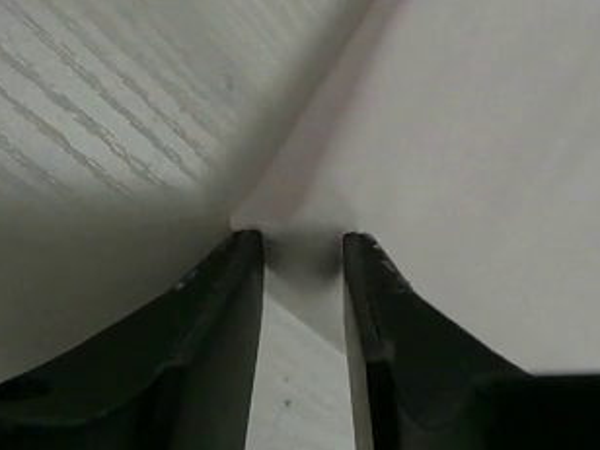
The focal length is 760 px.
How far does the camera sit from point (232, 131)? approx. 0.146 m
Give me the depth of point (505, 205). approx. 0.207 m
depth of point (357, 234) approx. 0.148 m
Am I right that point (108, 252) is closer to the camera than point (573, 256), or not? yes
